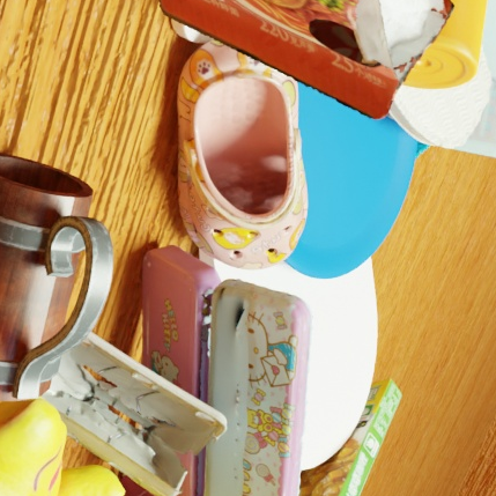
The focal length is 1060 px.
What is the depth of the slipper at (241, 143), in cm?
71.7
